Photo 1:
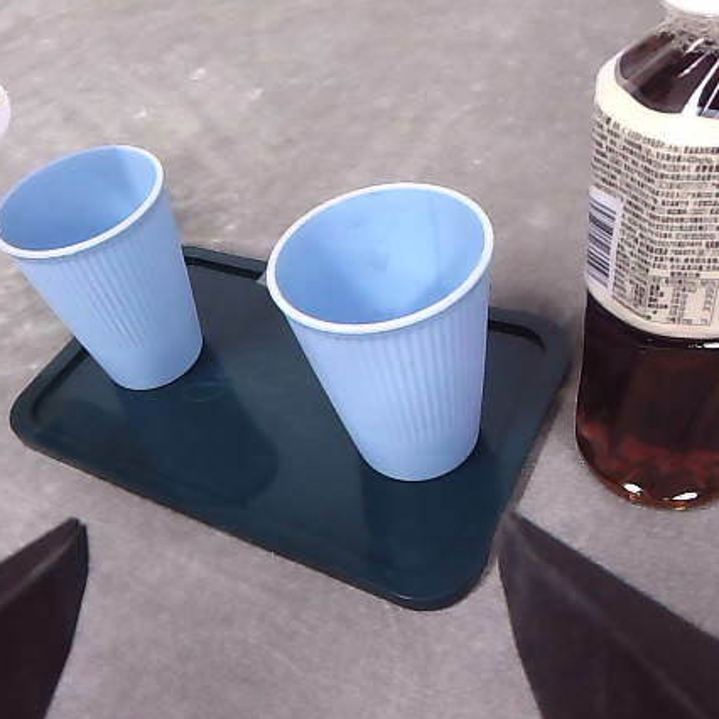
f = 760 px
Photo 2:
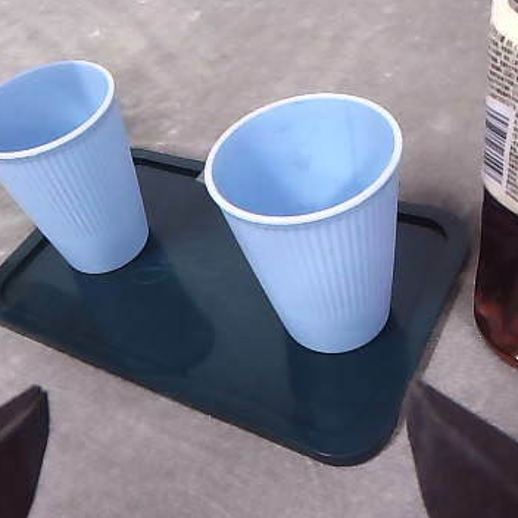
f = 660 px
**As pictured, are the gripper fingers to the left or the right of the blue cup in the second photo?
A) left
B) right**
B

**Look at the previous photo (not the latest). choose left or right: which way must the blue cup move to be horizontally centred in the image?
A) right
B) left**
A

